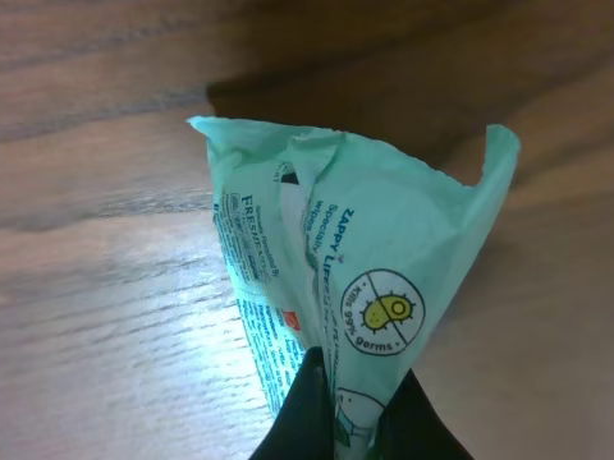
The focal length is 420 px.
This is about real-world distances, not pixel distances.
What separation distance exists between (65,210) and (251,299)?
6.2 centimetres

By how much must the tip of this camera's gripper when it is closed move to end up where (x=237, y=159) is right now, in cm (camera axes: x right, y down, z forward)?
(-2.5, -5.2, 1.2)

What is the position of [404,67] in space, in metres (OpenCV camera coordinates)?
(0.027, -0.045, 0.112)

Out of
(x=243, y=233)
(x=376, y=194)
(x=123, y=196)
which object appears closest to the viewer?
(x=376, y=194)

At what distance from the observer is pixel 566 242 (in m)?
0.133

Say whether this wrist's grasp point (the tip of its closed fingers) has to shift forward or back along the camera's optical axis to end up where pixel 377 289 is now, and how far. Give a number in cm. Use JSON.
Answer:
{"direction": "back", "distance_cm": 2.6}

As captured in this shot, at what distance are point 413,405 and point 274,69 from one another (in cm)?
8.9

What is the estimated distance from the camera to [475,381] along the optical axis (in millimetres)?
154

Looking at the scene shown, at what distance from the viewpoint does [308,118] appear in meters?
0.117

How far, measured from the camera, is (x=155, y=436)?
15.7 centimetres

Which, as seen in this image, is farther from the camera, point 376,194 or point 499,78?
point 499,78

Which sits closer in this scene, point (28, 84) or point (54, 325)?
point (28, 84)

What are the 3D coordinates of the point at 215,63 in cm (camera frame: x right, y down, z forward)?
(-2.4, -4.4, 11.1)

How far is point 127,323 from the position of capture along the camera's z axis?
0.139 metres

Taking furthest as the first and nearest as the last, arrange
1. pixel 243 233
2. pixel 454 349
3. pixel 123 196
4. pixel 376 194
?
1. pixel 454 349
2. pixel 123 196
3. pixel 243 233
4. pixel 376 194

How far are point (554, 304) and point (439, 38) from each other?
0.331 feet

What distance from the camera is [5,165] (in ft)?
0.392

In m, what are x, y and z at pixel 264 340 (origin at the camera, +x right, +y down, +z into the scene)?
(-0.011, 0.029, 0.111)

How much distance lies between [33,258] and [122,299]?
0.090 ft

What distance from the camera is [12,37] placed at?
0.354 ft

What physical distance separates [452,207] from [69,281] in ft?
0.384

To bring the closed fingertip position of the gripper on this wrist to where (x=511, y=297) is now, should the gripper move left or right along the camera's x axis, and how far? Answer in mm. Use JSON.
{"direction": "right", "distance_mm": 64}

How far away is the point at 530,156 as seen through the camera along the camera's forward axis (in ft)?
0.401

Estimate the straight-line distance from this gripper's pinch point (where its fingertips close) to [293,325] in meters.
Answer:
0.017

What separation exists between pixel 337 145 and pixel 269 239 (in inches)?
1.10

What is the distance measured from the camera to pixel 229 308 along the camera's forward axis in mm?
138

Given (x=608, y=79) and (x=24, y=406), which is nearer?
(x=608, y=79)
